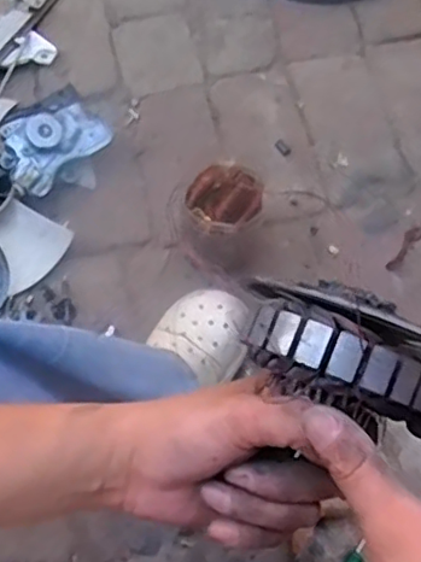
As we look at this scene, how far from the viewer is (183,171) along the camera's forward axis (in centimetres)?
95.1

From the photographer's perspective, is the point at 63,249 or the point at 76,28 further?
the point at 76,28

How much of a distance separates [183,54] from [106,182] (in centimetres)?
23.6

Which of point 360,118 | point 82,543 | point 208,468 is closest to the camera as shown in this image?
point 208,468

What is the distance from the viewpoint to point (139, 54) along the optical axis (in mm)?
1033

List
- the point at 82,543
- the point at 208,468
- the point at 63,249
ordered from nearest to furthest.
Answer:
the point at 208,468, the point at 82,543, the point at 63,249

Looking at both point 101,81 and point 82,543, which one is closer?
point 82,543

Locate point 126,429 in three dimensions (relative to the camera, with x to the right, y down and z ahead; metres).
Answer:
(-0.039, 0.069, 0.320)

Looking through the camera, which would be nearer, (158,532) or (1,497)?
(1,497)

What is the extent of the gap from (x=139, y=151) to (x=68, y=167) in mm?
104

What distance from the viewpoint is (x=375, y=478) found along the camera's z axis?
0.264 meters

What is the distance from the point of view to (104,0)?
1.071 m

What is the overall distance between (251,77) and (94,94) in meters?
0.225

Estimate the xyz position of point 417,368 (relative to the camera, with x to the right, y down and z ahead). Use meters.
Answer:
(0.085, 0.036, 0.289)

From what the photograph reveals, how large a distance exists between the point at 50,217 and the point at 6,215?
56 mm

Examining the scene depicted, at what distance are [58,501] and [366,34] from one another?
898mm

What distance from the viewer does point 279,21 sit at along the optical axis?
1044 millimetres

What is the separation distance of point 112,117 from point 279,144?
23.4 centimetres

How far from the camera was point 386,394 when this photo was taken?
28.3cm

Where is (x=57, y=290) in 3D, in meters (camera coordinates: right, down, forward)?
(-0.195, 0.012, 0.879)

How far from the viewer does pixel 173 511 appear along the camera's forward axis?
333 mm

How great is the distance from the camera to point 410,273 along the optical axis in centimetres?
89.1

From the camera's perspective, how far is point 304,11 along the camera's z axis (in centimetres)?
105.2
